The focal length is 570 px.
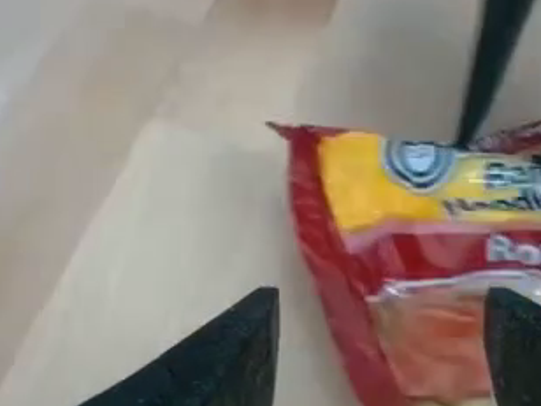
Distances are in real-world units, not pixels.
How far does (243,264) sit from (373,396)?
61mm

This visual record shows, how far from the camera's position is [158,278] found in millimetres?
187

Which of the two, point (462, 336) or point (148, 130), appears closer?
point (462, 336)

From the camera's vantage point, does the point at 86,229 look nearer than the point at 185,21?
Yes

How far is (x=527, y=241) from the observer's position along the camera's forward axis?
0.167 metres

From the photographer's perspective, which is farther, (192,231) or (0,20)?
(0,20)

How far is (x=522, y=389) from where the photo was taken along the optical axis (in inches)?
3.30

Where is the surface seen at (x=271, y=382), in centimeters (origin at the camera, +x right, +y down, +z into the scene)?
(0.0, 3.0, 9.5)

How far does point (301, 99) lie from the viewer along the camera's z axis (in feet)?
0.722

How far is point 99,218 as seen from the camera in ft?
0.643

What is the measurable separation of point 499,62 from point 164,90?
121mm

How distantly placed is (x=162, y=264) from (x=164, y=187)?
0.028 meters

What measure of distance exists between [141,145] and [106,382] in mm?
82

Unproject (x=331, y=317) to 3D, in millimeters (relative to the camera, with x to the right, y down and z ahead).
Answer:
(18, 33, 162)

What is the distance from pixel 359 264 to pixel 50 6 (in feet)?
0.544

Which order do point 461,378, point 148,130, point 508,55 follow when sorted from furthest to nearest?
point 148,130
point 508,55
point 461,378

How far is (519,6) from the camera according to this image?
0.172 metres

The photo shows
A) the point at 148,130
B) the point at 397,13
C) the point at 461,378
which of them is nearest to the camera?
the point at 461,378

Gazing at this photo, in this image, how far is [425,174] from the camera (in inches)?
6.93

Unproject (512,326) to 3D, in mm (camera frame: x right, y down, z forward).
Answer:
(39, 20, 88)

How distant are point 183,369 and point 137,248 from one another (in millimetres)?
123

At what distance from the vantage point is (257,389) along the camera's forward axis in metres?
0.087

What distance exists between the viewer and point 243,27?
23.5cm
